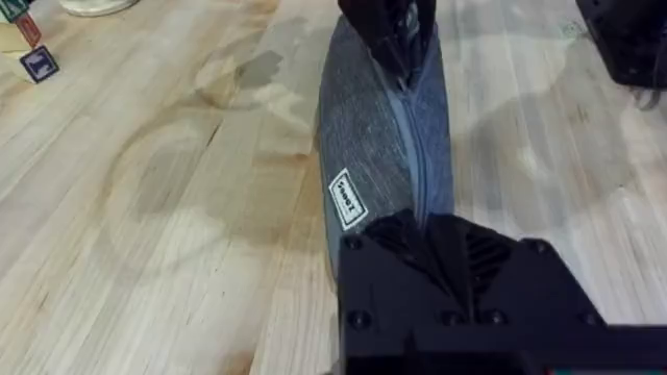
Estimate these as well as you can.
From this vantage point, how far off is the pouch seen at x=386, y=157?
about 214 mm
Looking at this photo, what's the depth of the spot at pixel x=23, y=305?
about 246 mm
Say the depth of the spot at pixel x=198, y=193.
about 302 mm
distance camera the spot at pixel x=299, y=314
about 243 mm
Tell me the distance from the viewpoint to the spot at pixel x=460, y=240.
about 136 mm
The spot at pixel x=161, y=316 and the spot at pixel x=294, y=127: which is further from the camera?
the spot at pixel x=294, y=127
